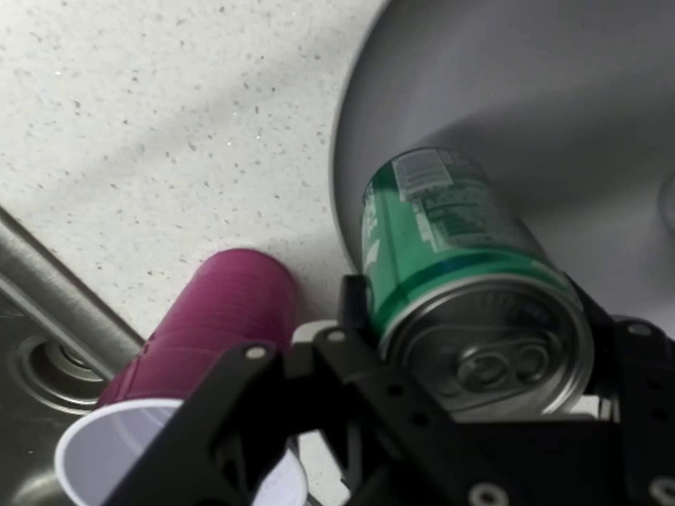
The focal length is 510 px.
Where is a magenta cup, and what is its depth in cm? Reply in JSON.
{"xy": [232, 310], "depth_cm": 22.5}
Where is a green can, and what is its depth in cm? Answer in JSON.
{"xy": [479, 324], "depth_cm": 13.0}
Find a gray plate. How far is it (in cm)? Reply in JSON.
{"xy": [579, 92], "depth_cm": 22.6}
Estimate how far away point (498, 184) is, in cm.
25.1
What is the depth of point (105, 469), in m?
0.209
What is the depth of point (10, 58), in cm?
22.2
